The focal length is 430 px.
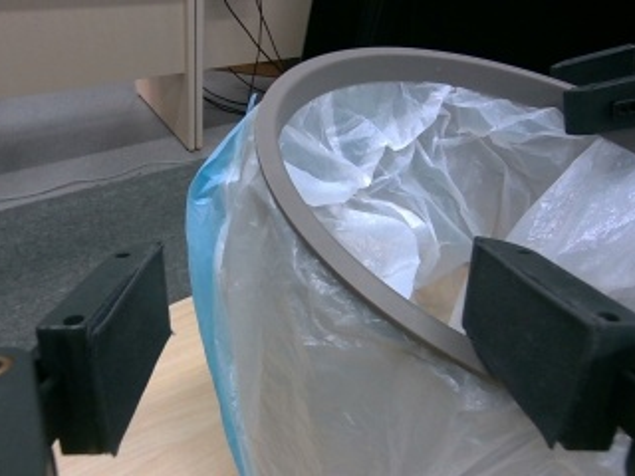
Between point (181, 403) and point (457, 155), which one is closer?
point (457, 155)

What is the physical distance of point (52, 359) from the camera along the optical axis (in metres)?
0.061

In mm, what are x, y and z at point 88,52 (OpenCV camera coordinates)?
(-690, -560, 1240)

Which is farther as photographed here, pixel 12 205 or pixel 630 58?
pixel 12 205

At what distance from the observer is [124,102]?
1893 millimetres

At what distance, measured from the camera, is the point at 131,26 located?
50.29 inches

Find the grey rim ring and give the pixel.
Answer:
[330, 246]

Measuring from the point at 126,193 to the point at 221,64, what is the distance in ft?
1.884

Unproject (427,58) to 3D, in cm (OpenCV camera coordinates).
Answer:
(5.9, -9.7, 23.7)

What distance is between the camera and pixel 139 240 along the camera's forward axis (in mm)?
1293

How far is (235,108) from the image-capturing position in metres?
1.984

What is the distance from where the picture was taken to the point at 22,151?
4.951 ft

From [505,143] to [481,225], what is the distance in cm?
4.7

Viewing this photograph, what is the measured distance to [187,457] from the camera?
306mm

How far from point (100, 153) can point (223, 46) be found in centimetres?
61.8

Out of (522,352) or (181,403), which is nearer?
(522,352)

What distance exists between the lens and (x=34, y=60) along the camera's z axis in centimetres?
116.0

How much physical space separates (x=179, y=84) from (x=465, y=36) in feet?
3.201
